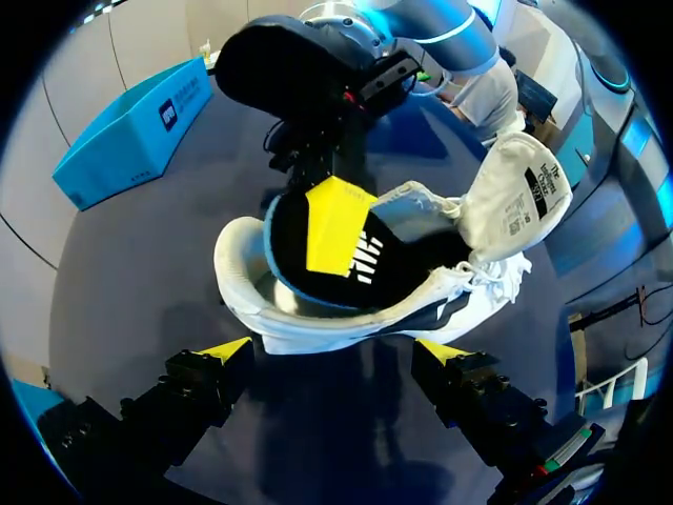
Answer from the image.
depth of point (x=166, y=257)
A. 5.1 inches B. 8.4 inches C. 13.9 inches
B. 8.4 inches
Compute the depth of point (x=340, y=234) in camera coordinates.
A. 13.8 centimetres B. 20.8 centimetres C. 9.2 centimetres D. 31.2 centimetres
C. 9.2 centimetres
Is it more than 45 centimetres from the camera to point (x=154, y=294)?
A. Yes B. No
B. No
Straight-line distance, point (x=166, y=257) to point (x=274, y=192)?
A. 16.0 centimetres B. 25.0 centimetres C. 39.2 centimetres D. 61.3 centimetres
A. 16.0 centimetres
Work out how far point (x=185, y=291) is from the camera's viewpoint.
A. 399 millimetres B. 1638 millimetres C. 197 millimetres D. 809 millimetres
C. 197 millimetres
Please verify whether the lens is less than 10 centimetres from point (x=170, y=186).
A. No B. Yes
A. No
